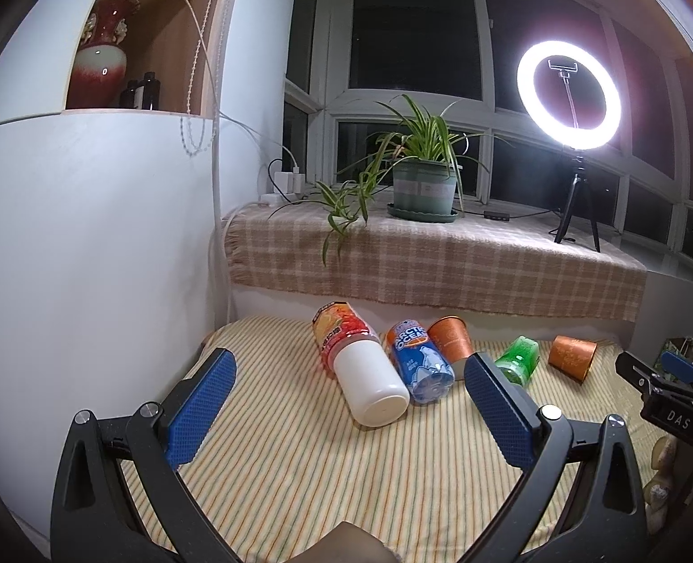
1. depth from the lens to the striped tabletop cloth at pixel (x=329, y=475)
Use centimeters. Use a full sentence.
In this image, the depth of the striped tabletop cloth at pixel (x=329, y=475) is roughly 24.2 centimeters.
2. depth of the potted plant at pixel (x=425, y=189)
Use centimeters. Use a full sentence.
In this image, the depth of the potted plant at pixel (x=425, y=189) is roughly 49.2 centimeters.
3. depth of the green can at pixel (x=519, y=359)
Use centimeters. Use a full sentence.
In this image, the depth of the green can at pixel (x=519, y=359) is roughly 32.8 centimeters.
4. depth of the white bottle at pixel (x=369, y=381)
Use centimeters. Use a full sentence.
In this image, the depth of the white bottle at pixel (x=369, y=381) is roughly 30.4 centimeters.
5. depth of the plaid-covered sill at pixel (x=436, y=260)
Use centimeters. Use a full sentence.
In this image, the depth of the plaid-covered sill at pixel (x=436, y=260) is roughly 44.1 centimeters.
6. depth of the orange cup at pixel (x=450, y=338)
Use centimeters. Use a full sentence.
In this image, the depth of the orange cup at pixel (x=450, y=338) is roughly 39.2 centimeters.
